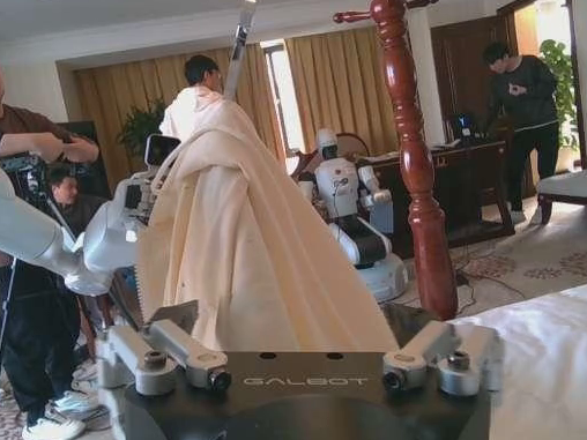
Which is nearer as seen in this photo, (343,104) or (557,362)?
(557,362)

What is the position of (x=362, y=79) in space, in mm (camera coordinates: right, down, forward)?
(816, -1691, 5415)

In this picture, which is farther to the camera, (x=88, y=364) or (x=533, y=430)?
(x=88, y=364)

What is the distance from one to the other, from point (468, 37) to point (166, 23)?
316.5cm

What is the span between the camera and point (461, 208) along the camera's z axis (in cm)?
381.6

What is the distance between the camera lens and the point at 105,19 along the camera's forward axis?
3910 mm

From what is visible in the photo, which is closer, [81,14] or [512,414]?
[512,414]

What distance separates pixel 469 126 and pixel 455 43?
5.377ft

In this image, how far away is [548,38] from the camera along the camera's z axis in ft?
14.67

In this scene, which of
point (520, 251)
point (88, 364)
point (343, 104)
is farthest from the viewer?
point (343, 104)

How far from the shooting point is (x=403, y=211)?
3580 mm

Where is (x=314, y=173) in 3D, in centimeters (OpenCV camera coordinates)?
(14.1, -31.7, 309.0)

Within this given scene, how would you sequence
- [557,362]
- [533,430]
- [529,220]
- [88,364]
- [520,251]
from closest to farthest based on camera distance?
[533,430], [557,362], [88,364], [520,251], [529,220]

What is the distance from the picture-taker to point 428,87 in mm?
5112

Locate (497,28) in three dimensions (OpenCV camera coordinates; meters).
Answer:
(2.203, -2.083, 4.938)

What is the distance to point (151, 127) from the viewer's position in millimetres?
4564

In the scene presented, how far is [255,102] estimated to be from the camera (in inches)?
204.94

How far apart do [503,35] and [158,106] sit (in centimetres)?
378.8

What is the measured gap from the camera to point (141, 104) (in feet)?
15.70

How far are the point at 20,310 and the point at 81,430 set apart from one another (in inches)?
23.87

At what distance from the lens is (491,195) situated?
3.94 meters

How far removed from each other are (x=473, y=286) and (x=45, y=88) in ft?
13.30

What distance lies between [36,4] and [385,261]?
3.22m
